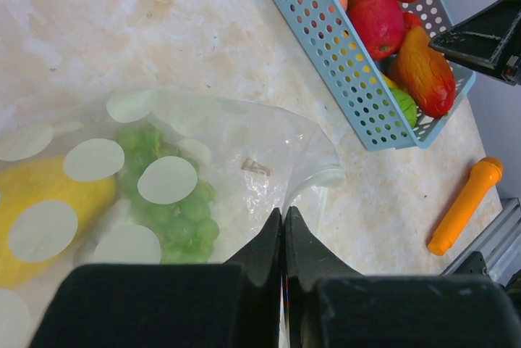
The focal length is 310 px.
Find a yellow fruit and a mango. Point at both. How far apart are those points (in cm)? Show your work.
Yellow fruit: at (34, 181), depth ≈ 20.1 cm
Mango: at (420, 69), depth ≈ 38.5 cm
Difference across the image ≈ 35.7 cm
Depth difference = 38.5 − 20.1 = 18.4 cm
Distance = √(difference across the image² + depth difference²) = √(35.7² + 18.4²) = 40.2 cm
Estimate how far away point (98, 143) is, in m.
0.23
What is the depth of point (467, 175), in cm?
57.6
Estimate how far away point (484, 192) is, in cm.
53.3
